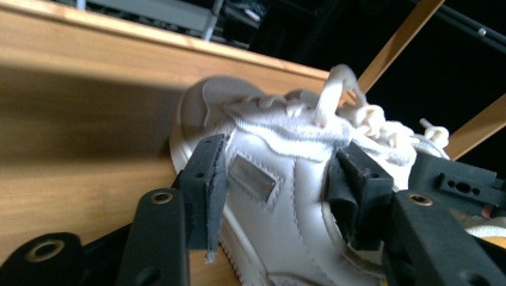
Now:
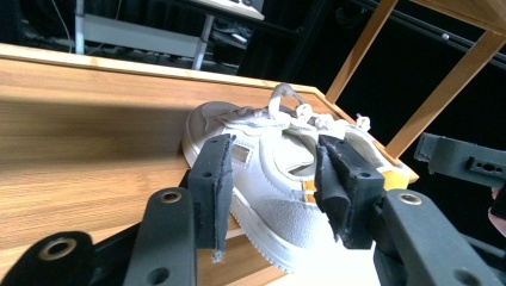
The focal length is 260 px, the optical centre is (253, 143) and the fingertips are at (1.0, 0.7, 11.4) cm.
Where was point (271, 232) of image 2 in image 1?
out of view
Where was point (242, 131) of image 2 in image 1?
[264, 142]
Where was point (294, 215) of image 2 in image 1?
out of view
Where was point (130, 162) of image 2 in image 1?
[85, 165]
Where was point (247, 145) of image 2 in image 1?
[272, 172]
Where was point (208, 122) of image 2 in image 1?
[209, 112]
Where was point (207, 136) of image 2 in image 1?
[204, 134]
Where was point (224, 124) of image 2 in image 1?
[235, 121]
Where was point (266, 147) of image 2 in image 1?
[306, 182]
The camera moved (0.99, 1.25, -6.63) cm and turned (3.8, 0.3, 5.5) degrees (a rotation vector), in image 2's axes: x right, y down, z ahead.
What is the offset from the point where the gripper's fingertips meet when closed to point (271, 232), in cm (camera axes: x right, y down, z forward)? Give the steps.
In image 1: out of view, so can't triangulate
Depth by eye ~ 13.8 cm
Right of the camera = (x - centre x) * depth / focal length = (271 - 253) * 13.8 / 260 = 1.0 cm
Down from the camera = (y - centre y) * depth / focal length = (232 - 143) * 13.8 / 260 = 4.7 cm
From the fingertips = (right, down, depth) - fingertips = (1.0, 4.7, 13.8) - (1.0, 0.7, 11.4) = (0.0, 4.0, 2.4) cm
Between the fingers? no
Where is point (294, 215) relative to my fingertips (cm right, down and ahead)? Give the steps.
In image 1: out of view, so can't triangulate
Depth by eye ~ 13.6 cm
Right of the camera = (x - centre x) * depth / focal length = (294 - 253) * 13.6 / 260 = 2.1 cm
Down from the camera = (y - centre y) * depth / focal length = (215 - 143) * 13.6 / 260 = 3.8 cm
From the fingertips = (right, down, depth) - fingertips = (2.1, 3.8, 13.6) - (1.0, 0.7, 11.4) = (1.1, 3.1, 2.2) cm
Between the fingers? no
